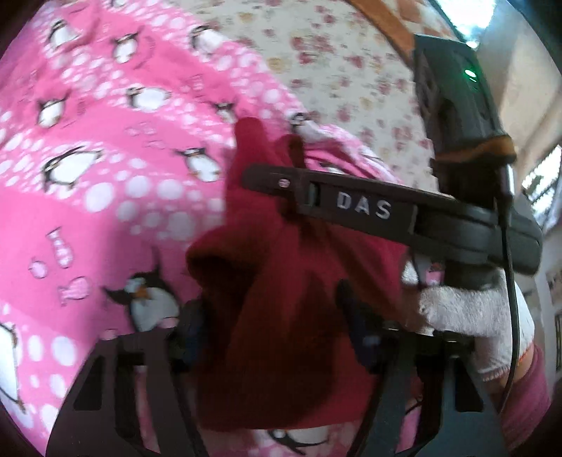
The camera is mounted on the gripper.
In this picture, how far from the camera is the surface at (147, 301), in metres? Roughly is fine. ~0.10 m
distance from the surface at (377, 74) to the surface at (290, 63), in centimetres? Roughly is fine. ~17 cm
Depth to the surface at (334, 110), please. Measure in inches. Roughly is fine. ~12 in
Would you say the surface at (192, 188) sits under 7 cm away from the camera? no
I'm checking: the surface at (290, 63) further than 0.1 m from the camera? yes
